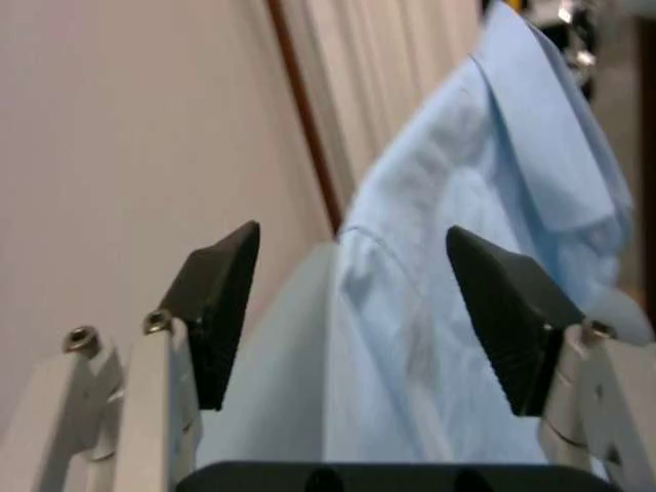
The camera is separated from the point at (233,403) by 543 mm.
